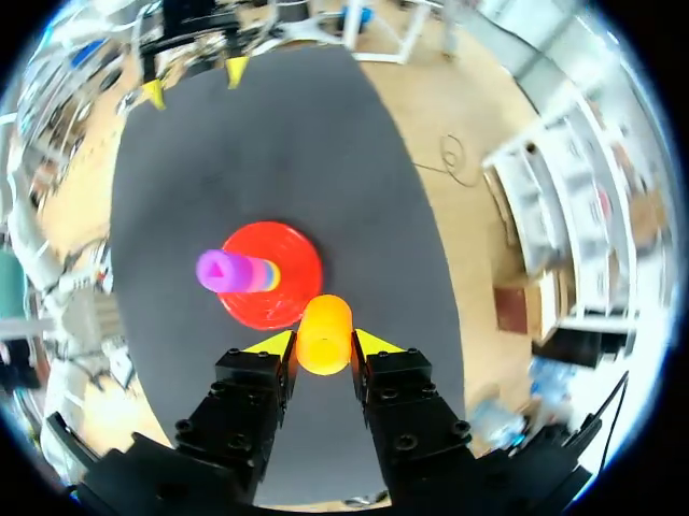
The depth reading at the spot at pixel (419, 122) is 134.3 cm.
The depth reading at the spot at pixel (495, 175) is 133.2 cm.
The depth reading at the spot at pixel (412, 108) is 135.4 cm.
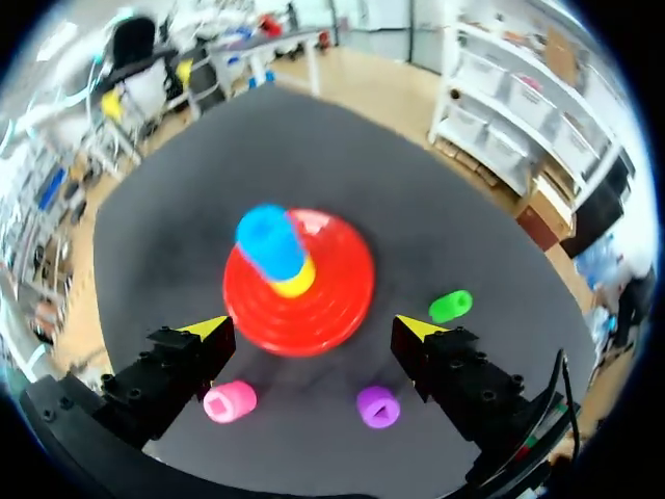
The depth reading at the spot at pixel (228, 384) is 18.2 cm.
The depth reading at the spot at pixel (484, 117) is 103.6 cm.
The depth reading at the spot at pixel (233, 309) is 22.1 cm.
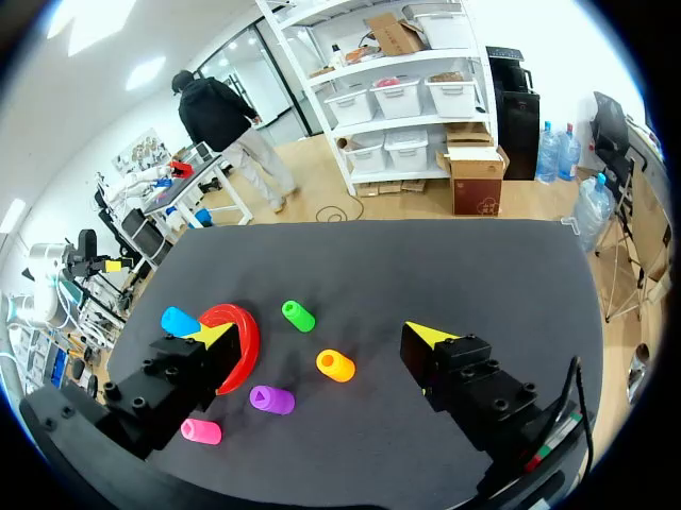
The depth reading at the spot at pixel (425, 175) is 152.9 cm.
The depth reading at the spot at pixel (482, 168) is 101.2 cm.
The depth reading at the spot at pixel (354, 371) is 24.9 cm.
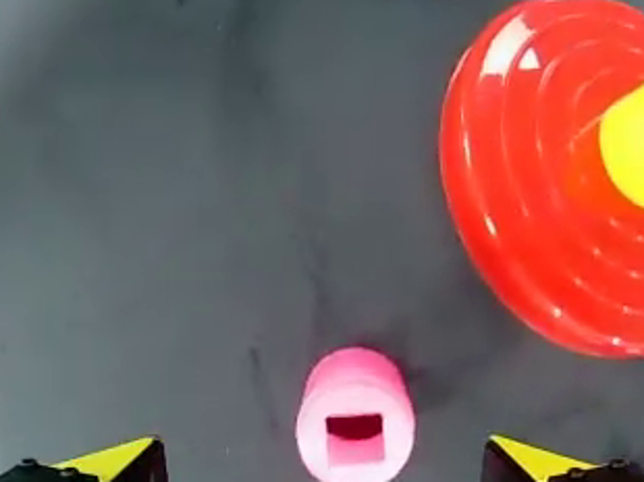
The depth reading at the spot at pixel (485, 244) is 15.4 cm.
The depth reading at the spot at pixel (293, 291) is 17.4 cm.
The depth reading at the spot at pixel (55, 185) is 18.8 cm.
